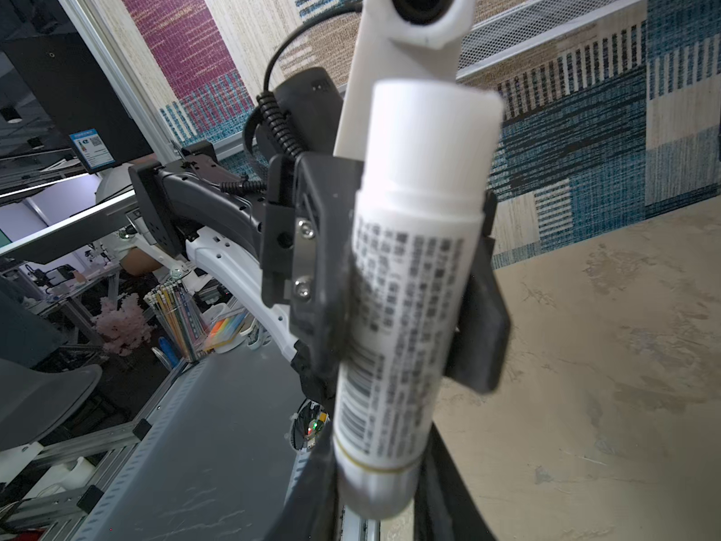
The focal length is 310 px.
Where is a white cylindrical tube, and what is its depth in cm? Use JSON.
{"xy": [435, 122], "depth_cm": 4.9}
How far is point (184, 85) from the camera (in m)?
0.56
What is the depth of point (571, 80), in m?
0.54
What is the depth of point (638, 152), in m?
0.59
